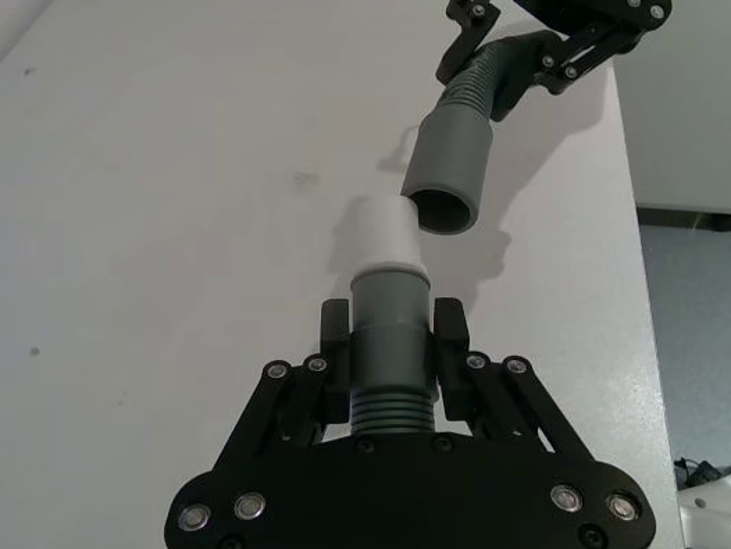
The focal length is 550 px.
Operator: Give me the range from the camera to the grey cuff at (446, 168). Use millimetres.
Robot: Approx. 186 millimetres
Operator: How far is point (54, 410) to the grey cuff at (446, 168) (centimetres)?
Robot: Approx. 22.2 centimetres
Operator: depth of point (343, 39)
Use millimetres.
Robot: Approx. 481 millimetres
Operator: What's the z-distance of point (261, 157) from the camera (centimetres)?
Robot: Approx. 39.3 centimetres
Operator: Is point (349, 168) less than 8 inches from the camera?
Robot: No
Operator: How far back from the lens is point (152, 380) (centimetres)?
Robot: Approx. 28.2 centimetres
